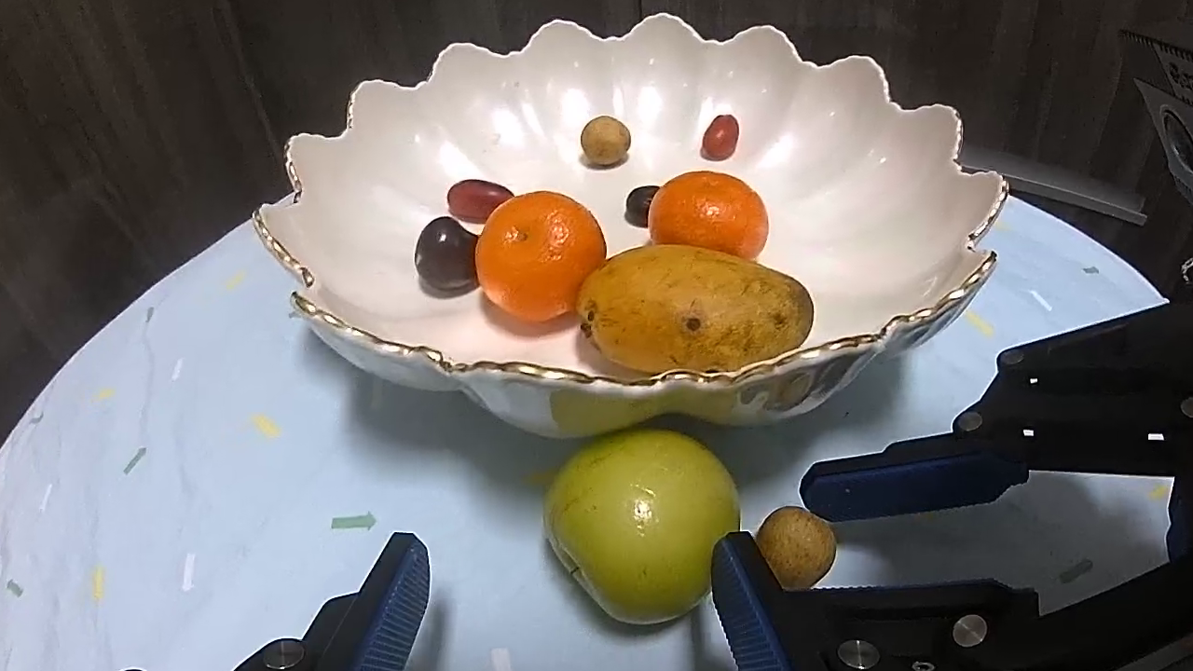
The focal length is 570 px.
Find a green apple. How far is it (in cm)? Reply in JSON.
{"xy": [641, 505], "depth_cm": 12.2}
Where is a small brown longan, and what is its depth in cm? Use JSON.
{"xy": [797, 543], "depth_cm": 13.6}
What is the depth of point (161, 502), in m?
0.180
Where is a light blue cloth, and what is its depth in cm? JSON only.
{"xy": [155, 513], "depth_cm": 17.6}
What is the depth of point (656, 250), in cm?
17.7
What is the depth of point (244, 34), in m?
0.416
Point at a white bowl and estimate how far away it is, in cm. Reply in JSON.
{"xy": [880, 219], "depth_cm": 21.5}
